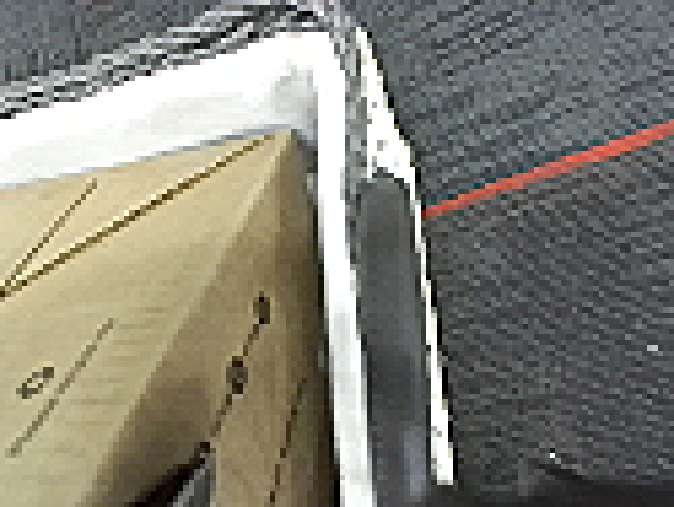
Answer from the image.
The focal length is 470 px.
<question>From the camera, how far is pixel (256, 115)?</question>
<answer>That's 0.215 metres.</answer>
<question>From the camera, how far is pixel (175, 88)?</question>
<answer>That's 0.198 metres.</answer>
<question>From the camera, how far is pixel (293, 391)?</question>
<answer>That's 0.183 metres.</answer>
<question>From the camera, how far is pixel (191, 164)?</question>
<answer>That's 0.220 metres.</answer>
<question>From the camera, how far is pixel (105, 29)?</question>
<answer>That's 0.434 metres.</answer>
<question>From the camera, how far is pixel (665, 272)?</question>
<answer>That's 0.281 metres.</answer>
